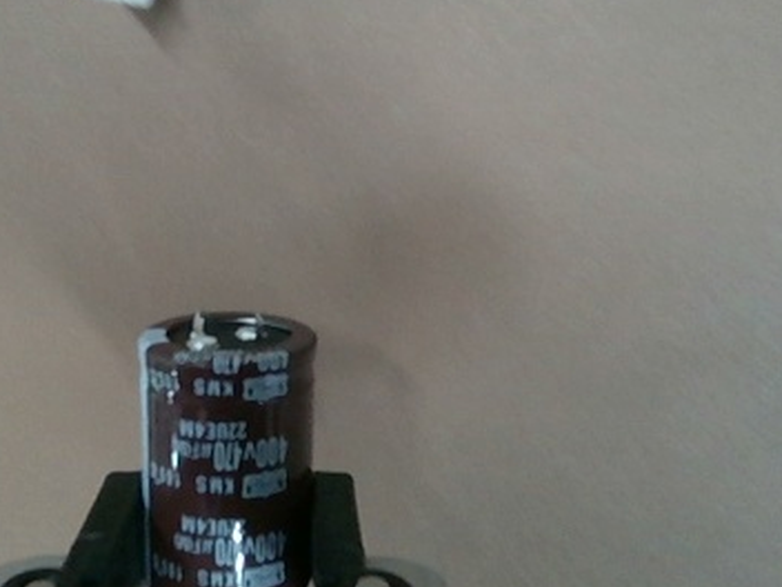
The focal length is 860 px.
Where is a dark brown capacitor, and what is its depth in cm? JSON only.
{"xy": [225, 463], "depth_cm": 13.5}
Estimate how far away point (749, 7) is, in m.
0.15
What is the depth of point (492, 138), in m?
0.17
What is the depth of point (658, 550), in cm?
17.9
